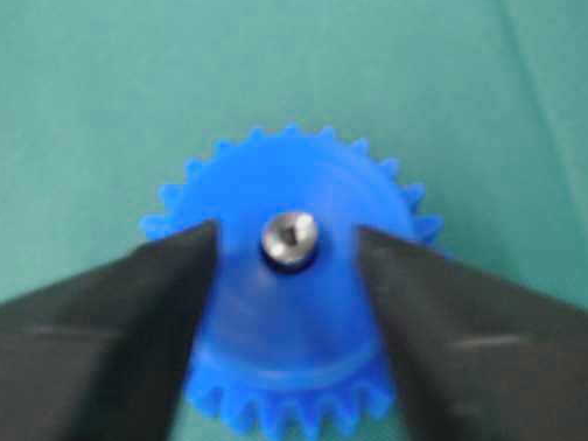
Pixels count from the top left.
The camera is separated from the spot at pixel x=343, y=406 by 174 millimeters.
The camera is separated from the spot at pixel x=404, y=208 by 176 millimeters.
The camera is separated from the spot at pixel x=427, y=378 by 126 millimeters.
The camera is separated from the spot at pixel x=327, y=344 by 164 millimeters.
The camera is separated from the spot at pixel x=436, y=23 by 245 millimeters.
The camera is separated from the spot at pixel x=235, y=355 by 164 millimeters.
